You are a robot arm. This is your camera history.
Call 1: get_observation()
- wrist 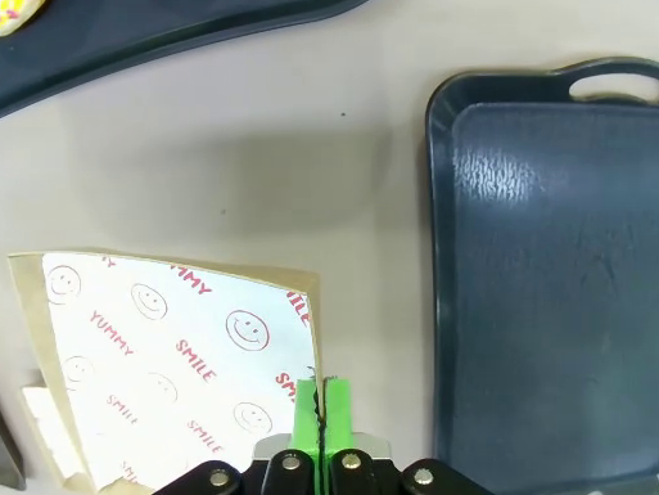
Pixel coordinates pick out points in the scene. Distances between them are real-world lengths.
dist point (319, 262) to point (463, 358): 13 centimeters
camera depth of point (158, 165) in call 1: 33 centimeters
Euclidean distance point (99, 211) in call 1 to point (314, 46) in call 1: 21 centimeters
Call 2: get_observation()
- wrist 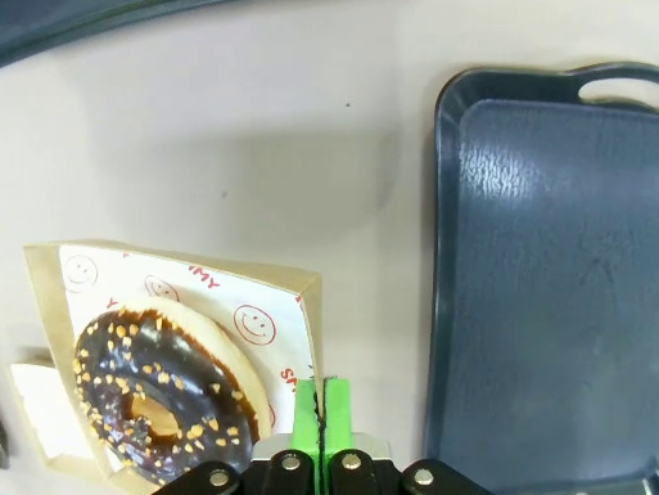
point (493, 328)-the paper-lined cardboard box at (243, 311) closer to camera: the paper-lined cardboard box at (243, 311)
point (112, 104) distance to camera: 32 centimeters
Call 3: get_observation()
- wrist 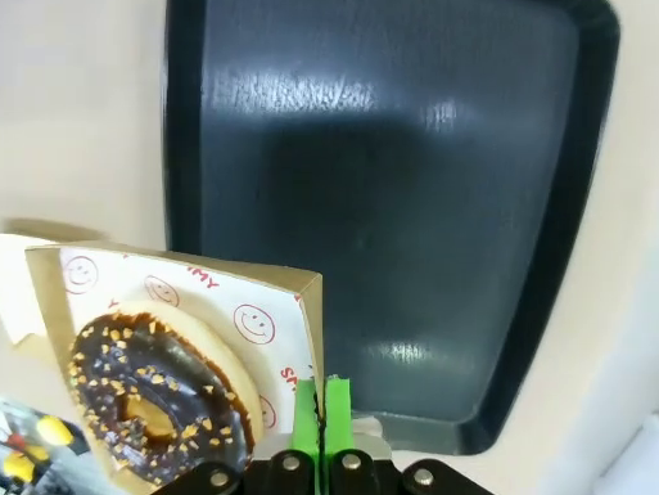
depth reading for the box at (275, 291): 14 centimeters
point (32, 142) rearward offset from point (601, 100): 9 centimeters
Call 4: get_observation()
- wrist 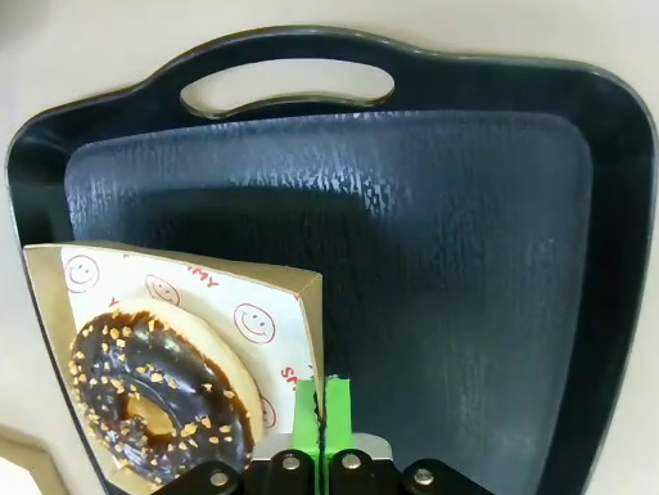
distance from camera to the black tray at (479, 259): 19 centimeters
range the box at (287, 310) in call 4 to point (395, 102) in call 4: 9 centimeters
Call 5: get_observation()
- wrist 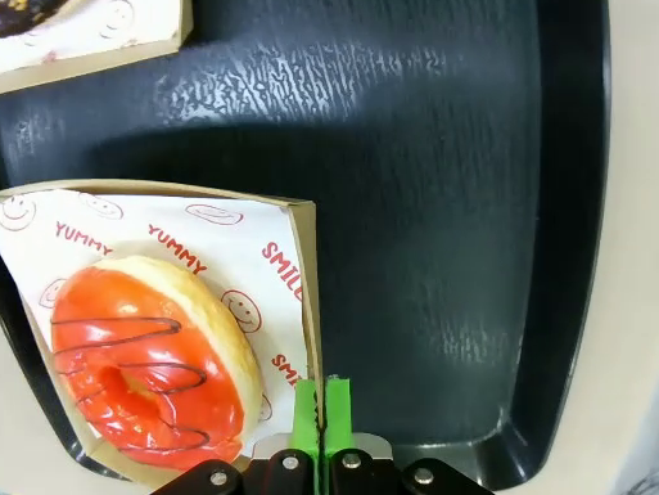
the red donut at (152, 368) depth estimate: 14 centimeters
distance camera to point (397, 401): 23 centimeters
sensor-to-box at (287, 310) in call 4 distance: 14 centimeters
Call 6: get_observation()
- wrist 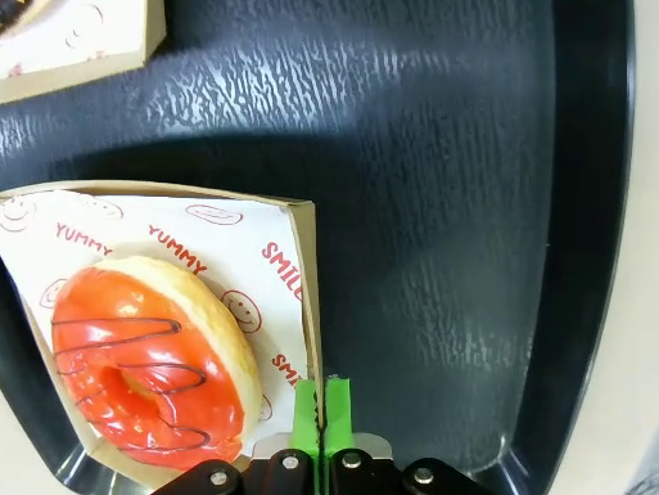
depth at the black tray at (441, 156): 16 centimeters
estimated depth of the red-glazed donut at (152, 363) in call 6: 14 centimeters
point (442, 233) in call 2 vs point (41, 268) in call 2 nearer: point (41, 268) in call 2
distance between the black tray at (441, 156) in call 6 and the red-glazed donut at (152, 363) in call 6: 12 centimeters
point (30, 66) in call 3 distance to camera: 31 centimeters
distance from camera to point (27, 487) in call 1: 47 centimeters
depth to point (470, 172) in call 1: 30 centimeters
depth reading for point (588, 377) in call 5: 22 centimeters
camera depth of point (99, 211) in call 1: 34 centimeters
